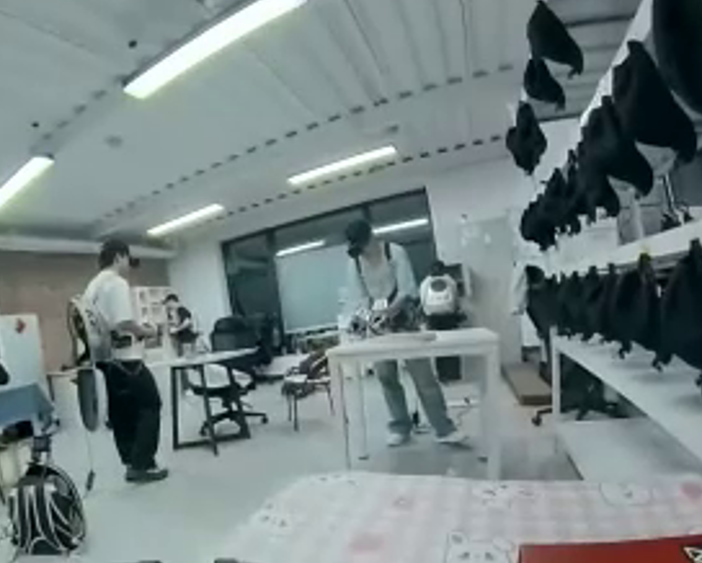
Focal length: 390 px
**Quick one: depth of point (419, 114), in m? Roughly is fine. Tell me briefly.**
Relative to the camera, point (419, 114) sits at a depth of 4.11 m.

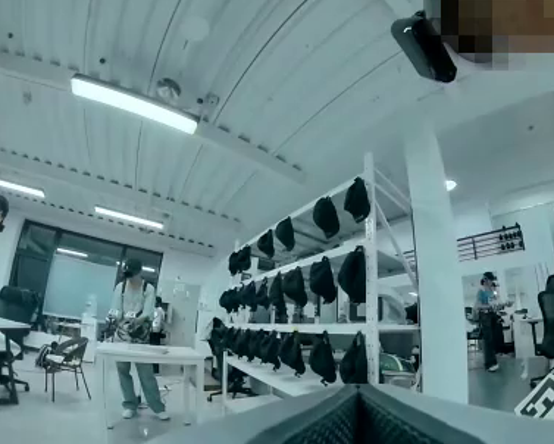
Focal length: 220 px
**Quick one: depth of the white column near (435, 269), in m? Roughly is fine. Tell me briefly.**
Relative to the camera, the white column near (435, 269) sits at a depth of 1.09 m.

